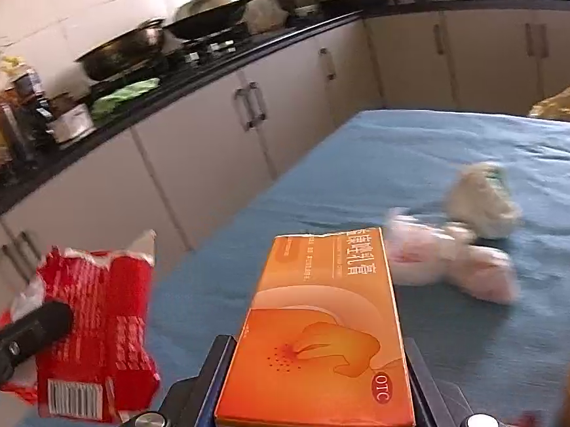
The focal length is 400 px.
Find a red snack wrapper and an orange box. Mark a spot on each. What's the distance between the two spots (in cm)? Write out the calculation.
Red snack wrapper: at (98, 376), depth: about 14.9 cm
Orange box: at (313, 399), depth: about 8.6 cm
Difference across the image: about 9.5 cm
Depth difference = 14.9 - 8.6 = 6.3 cm
Straight-line distance = sqrt(difference across the image^2 + depth difference^2) = sqrt(9.5^2 + 6.3^2) = 11.4 cm
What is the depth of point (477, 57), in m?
1.353
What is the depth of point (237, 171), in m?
1.194
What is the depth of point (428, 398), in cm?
8.4
